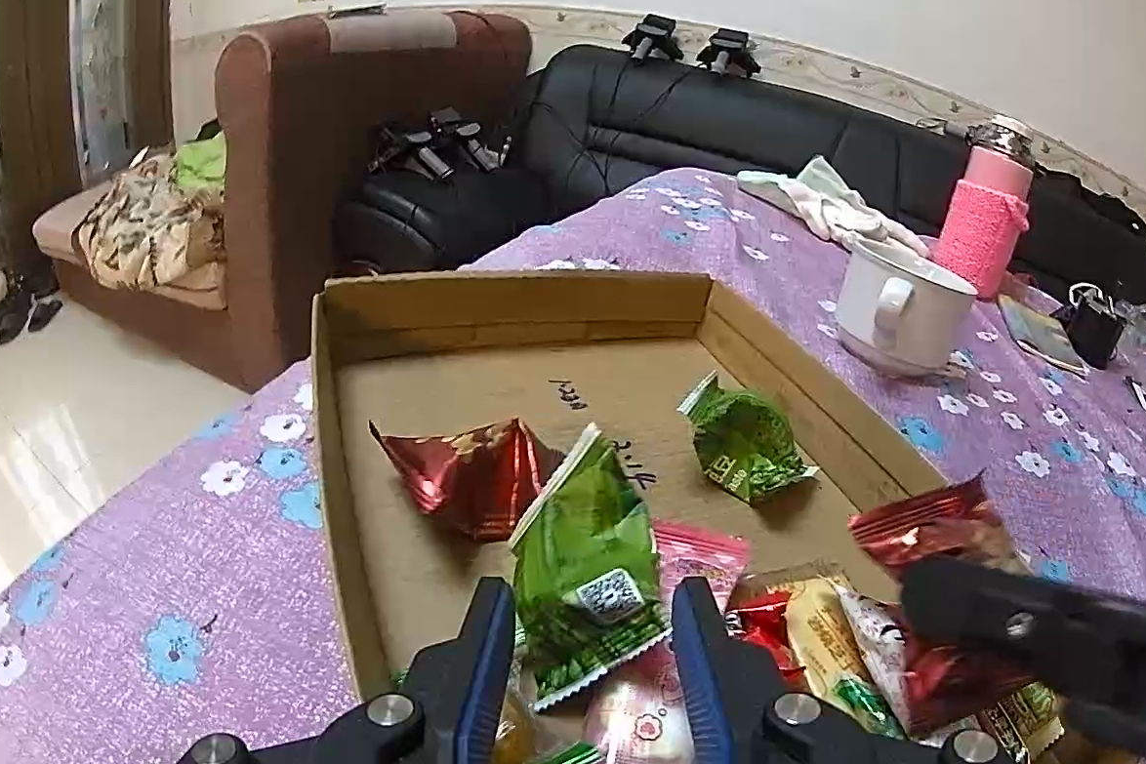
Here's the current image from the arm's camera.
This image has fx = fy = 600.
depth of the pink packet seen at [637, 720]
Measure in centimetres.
approximately 13.4 centimetres
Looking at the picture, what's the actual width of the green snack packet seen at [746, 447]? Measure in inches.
approximately 1.4 inches
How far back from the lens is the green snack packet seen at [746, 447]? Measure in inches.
approximately 8.8 inches
